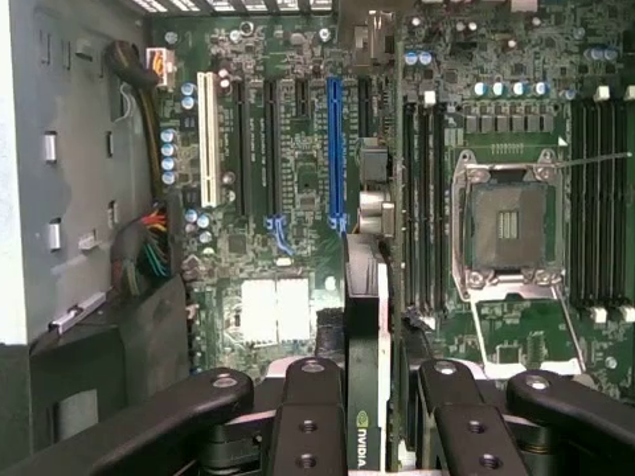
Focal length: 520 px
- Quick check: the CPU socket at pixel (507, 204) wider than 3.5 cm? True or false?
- true
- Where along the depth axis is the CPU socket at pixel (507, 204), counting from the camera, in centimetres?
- 35.3 cm
